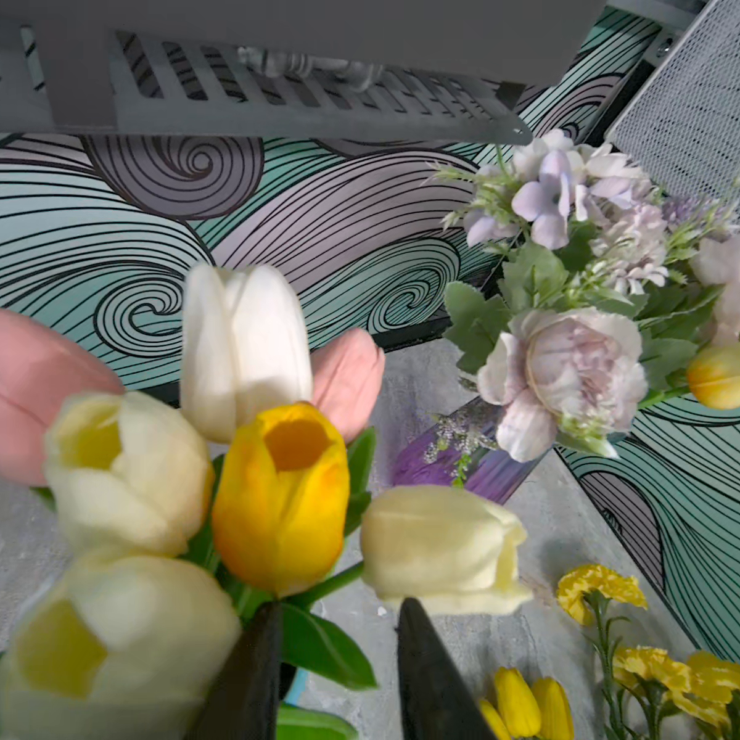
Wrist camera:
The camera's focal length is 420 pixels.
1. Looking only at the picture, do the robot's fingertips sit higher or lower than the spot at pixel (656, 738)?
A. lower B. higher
B
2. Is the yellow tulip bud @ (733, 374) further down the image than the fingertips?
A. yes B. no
B
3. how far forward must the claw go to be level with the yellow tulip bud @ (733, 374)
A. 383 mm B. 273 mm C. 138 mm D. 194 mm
C
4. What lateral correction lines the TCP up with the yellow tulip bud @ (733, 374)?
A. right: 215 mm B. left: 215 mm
A
